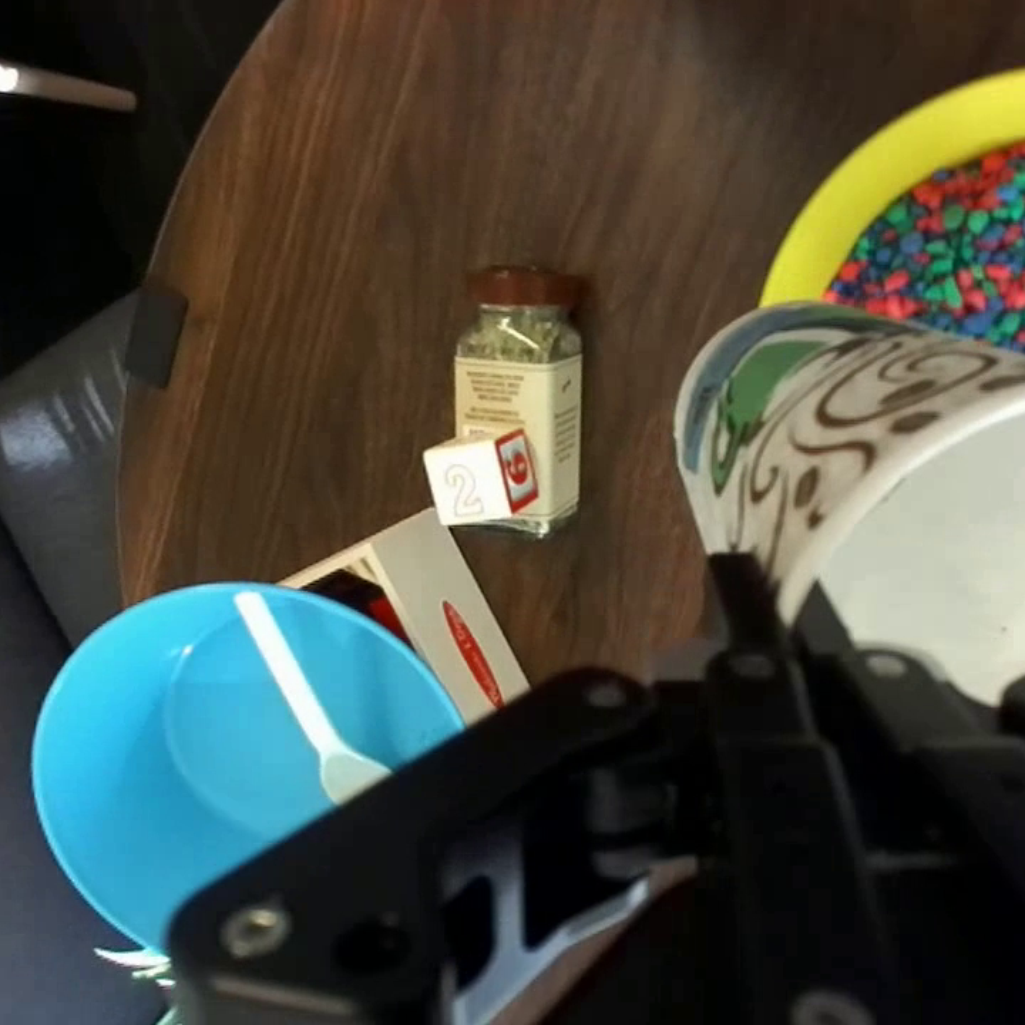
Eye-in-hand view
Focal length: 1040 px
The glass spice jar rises 4.5 centimetres from the work surface.
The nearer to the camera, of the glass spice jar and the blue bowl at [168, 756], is the glass spice jar.
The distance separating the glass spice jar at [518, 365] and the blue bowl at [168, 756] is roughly 24.3 centimetres.
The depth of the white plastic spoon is 44.7 centimetres.
